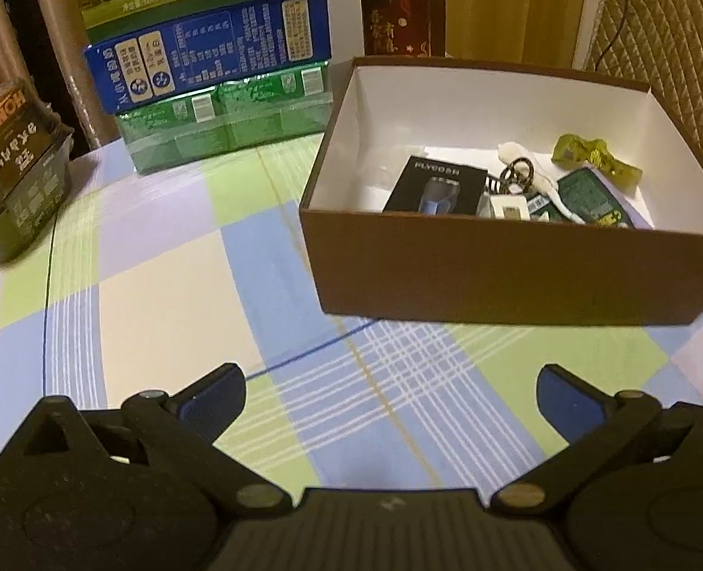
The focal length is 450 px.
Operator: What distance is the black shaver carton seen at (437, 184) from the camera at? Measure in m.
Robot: ~0.391 meters
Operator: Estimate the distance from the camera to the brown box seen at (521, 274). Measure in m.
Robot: ~0.293 meters
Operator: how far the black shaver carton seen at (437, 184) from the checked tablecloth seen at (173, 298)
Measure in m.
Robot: ~0.263 meters
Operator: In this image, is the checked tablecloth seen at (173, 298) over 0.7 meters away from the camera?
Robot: no
